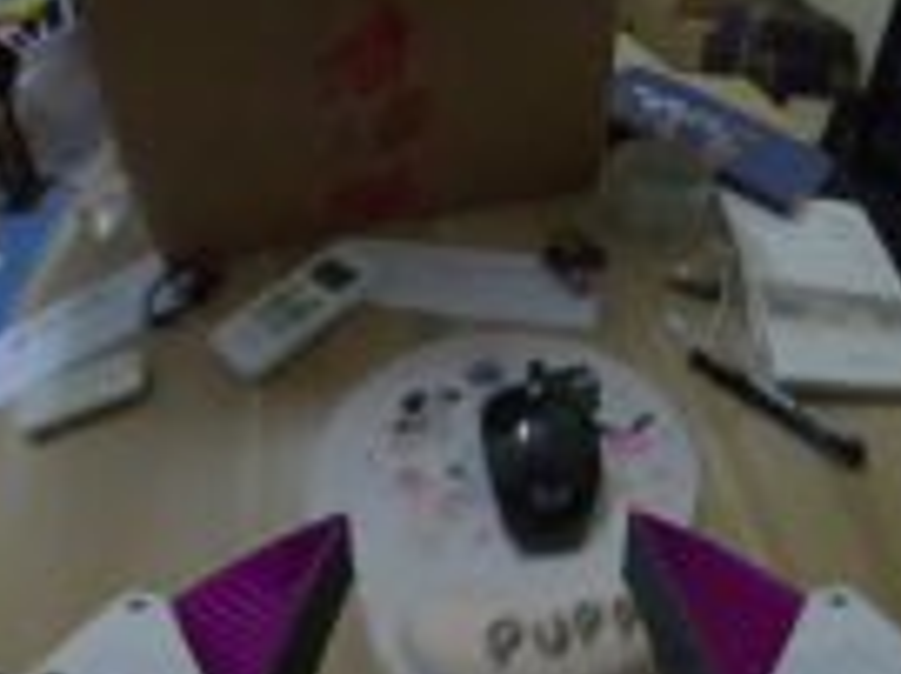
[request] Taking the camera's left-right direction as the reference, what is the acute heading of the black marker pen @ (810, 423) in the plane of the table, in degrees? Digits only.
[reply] 46
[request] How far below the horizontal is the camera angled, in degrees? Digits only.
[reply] 47
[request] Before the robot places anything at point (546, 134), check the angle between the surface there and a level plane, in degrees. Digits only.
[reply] 88
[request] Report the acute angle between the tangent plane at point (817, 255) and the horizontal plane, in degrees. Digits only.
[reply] 0
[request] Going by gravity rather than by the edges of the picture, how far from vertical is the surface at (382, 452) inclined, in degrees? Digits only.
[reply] 89
